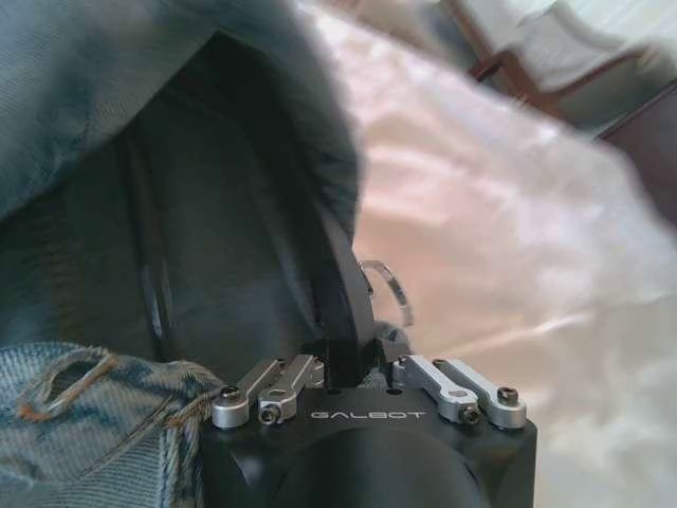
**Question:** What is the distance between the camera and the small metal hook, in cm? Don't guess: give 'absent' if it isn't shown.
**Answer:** 37.1 centimeters

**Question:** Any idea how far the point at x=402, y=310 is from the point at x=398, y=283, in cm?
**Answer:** 2.7 centimeters

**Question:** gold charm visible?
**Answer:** no

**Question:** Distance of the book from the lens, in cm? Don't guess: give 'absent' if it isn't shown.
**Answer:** absent

